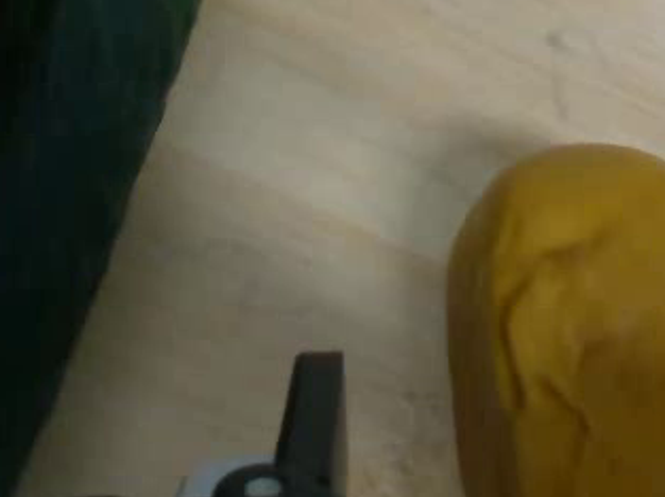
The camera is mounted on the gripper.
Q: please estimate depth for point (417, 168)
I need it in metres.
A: 0.263 metres.
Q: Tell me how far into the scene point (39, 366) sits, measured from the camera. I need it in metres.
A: 0.229 metres.
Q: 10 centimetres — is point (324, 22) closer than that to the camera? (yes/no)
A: No.
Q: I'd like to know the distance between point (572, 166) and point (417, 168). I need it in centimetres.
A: 4.5 centimetres.
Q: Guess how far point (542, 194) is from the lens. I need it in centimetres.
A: 22.3 centimetres.
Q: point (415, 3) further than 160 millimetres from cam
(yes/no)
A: Yes.
